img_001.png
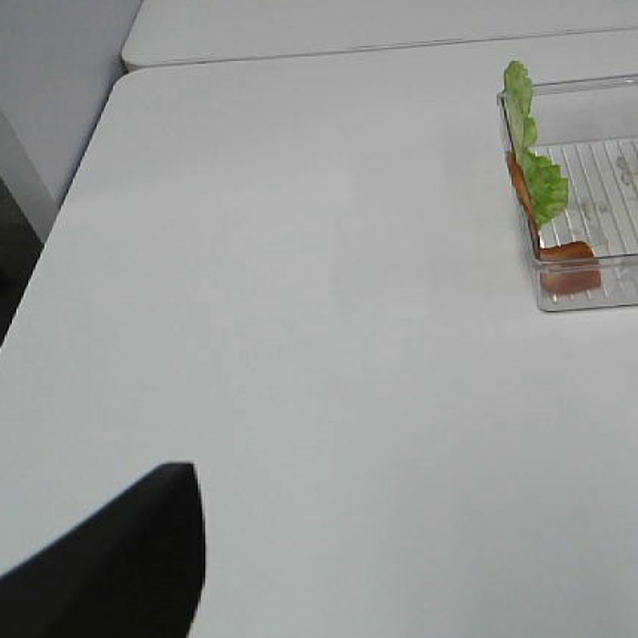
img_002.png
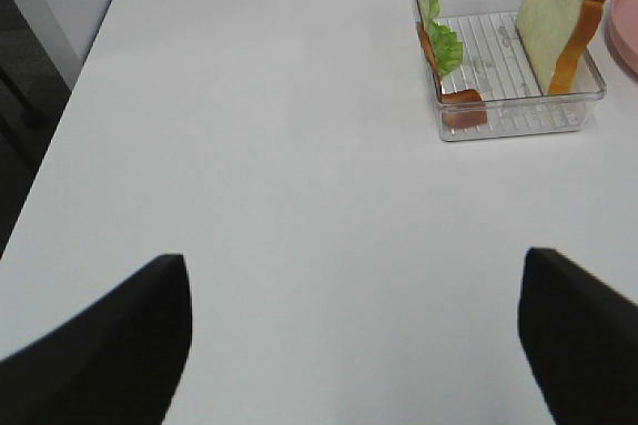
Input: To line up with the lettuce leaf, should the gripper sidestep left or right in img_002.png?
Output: right
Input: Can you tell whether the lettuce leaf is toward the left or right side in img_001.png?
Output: right
